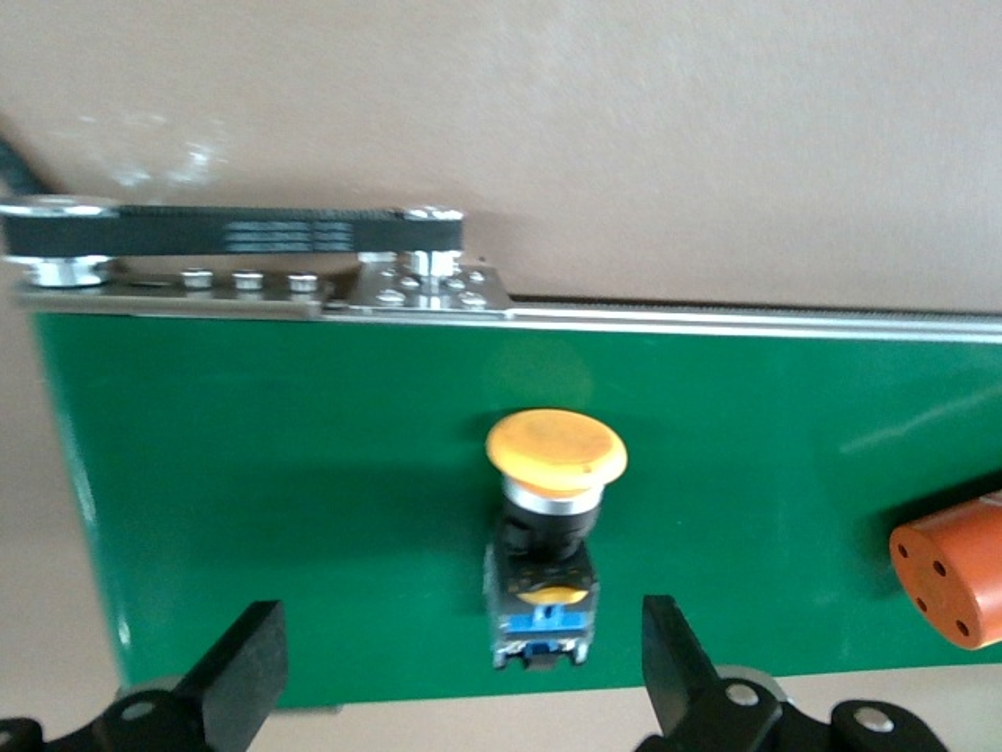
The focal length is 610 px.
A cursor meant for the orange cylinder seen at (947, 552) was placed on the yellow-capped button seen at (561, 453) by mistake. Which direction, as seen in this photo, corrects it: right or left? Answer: right
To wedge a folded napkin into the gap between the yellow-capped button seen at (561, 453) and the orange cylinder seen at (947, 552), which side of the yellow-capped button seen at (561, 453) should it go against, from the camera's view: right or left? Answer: right
